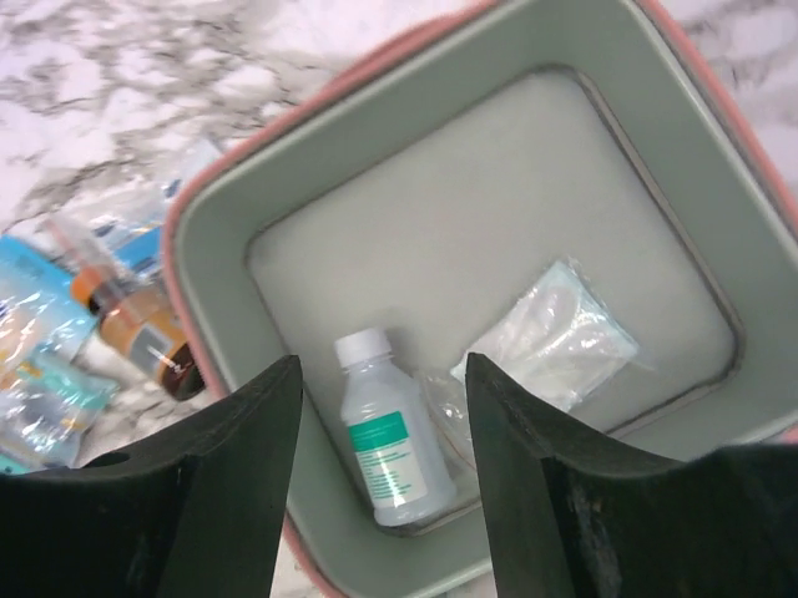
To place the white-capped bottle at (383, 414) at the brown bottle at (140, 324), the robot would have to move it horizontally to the left in the image.
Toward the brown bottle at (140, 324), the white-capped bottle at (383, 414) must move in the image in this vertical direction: up.
